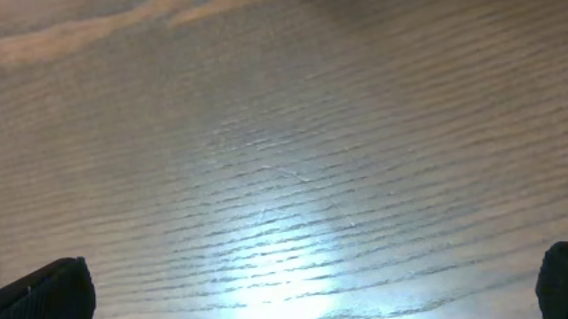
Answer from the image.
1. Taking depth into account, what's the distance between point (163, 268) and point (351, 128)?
roughly 0.129 m
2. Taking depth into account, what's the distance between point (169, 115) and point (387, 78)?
roughly 0.110 m
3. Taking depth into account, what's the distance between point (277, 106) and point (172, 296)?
roughly 0.122 m
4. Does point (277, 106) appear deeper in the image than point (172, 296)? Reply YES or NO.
NO
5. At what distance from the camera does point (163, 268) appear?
roughly 0.244 m
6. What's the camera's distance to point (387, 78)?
roughly 0.195 m
